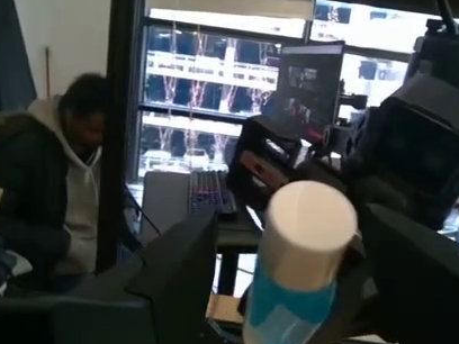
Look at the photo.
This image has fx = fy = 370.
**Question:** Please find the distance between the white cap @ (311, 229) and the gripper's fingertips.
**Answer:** Approx. 1.0 inches

